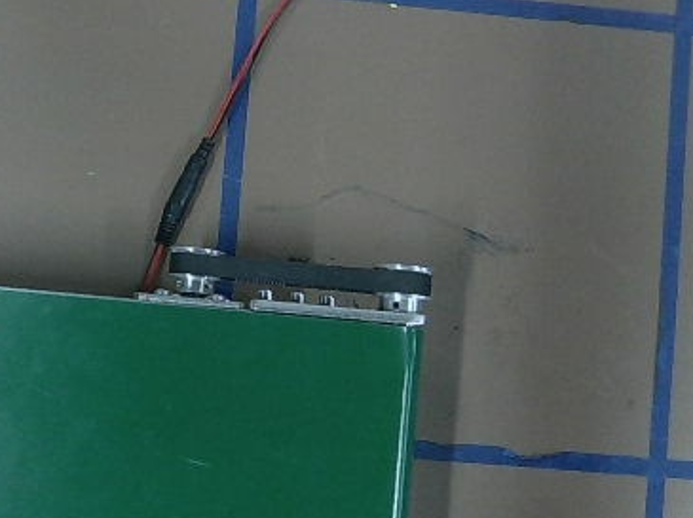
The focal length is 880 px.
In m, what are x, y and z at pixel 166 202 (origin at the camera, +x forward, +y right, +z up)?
(0.445, -0.092, 0.029)

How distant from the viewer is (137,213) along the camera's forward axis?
17.64 inches

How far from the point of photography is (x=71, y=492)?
1.217 feet

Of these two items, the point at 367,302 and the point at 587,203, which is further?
the point at 587,203

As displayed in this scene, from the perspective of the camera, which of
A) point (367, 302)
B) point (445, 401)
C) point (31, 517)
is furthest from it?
point (445, 401)

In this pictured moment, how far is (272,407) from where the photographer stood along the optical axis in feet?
1.261

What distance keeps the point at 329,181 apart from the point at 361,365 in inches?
4.58

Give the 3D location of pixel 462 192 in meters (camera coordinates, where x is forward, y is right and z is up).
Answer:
(0.475, 0.060, 0.035)

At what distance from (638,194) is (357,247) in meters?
0.154

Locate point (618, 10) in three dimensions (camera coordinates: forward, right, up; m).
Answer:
(0.497, 0.144, 0.133)

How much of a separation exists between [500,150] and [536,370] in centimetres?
11.8

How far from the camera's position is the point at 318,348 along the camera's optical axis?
1.274ft

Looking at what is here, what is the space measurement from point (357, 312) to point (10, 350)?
15.5 centimetres

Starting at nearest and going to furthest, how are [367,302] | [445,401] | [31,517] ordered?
[31,517] → [367,302] → [445,401]

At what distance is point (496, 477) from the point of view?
18.30 inches

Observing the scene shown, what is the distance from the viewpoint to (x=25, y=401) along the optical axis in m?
0.371

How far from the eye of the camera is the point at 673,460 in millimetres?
480

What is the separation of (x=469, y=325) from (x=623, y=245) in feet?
0.307

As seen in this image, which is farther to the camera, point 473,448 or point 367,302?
point 473,448

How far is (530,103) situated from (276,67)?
0.137 m

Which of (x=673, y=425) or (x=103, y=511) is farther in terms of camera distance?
(x=673, y=425)

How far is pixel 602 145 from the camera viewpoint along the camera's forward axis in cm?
48.9

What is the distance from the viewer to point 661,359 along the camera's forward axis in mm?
484
